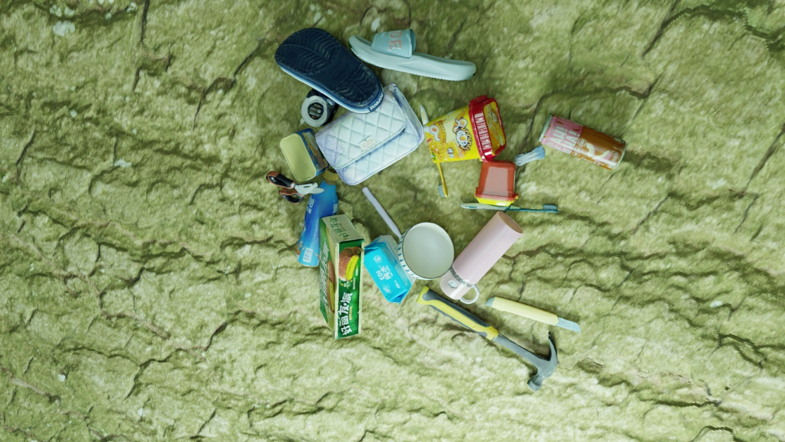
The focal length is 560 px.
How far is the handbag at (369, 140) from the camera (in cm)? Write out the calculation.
Edges: (329, 165), (413, 109)
True span: about 19.8 cm
Span in the image = sqrt((413 - 329)^2 + (165 - 109)^2) = 101 px
Distance from the camera = focal length * true span / span in the image = 560 * 19.8 / 101 = 109.8 cm
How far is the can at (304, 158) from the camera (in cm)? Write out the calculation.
Edges: (294, 133), (314, 178)
True span: about 10.0 cm
Span in the image = sqrt((314 - 294)^2 + (178 - 133)^2) = 49 px
Distance from the camera = focal length * true span / span in the image = 560 * 10.0 / 49 = 114.3 cm
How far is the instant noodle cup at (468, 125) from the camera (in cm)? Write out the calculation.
Edges: (422, 128), (503, 128)
True span: about 15.1 cm
Span in the image = 503 - 422 = 81 px
Distance from the camera = focal length * true span / span in the image = 560 * 15.1 / 81 = 104.4 cm
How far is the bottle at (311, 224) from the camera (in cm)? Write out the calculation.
Edges: (335, 172), (301, 264)
True span: about 20.7 cm
Span in the image = sqrt((335 - 301)^2 + (264 - 172)^2) = 98 px
Distance from the camera = focal length * true span / span in the image = 560 * 20.7 / 98 = 118.3 cm
